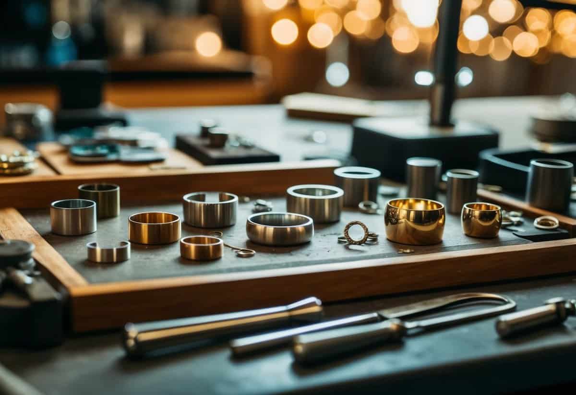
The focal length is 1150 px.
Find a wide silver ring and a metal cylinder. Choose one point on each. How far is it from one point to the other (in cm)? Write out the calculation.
Wide silver ring: pixel (279, 228), depth ~ 39.2 cm
Metal cylinder: pixel (316, 202), depth ~ 42.7 cm
Offset across the image ~ 1.6 cm
Depth offset = 42.7 - 39.2 = 3.5 cm
Distance = sqrt(offset across the image**2 + depth offset**2) = sqrt(1.6**2 + 3.5**2) = 3.8 cm
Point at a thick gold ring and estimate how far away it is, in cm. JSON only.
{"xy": [414, 221], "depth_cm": 39.7}
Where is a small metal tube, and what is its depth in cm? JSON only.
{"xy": [550, 184], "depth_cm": 44.4}
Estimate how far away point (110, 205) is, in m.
0.430
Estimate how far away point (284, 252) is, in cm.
38.9
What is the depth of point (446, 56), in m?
0.531
